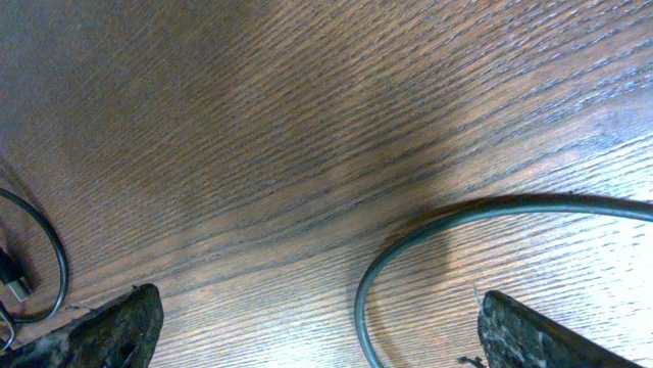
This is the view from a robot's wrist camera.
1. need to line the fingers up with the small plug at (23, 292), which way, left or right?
Left
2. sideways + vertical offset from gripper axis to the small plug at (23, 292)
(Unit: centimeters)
Left 18.5 cm / down 7.5 cm
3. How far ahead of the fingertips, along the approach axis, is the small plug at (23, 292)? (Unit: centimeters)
Roughly 8.3 cm
